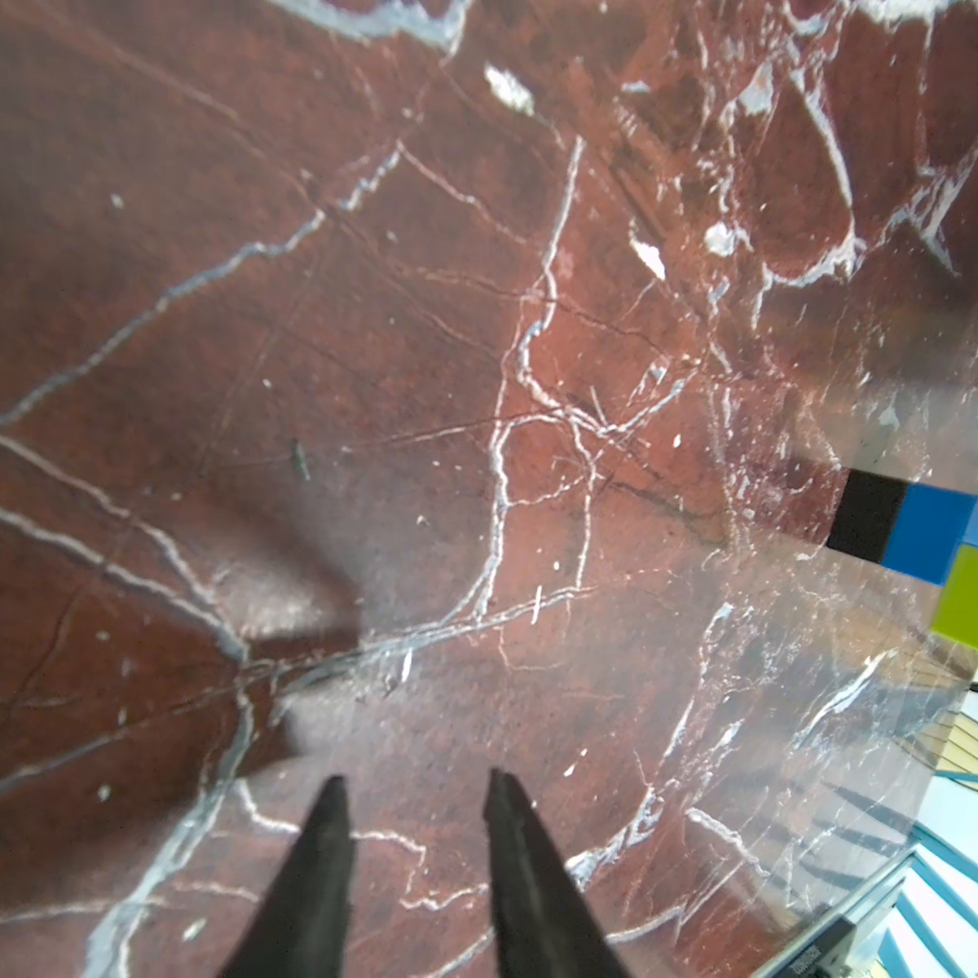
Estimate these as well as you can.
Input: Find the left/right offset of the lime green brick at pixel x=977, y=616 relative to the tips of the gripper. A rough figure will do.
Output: Right 190 millimetres.
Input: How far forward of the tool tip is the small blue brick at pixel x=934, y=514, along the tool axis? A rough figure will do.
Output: 110 millimetres.
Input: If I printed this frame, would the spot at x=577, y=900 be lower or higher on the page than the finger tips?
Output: Lower.
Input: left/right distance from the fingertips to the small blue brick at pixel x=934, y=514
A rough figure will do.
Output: Right 188 millimetres.
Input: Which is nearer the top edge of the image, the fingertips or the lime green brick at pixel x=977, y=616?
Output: The lime green brick at pixel x=977, y=616.
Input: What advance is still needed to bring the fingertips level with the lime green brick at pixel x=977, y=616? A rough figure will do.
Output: 83 millimetres.
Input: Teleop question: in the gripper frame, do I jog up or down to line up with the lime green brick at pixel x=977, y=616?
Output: Down.
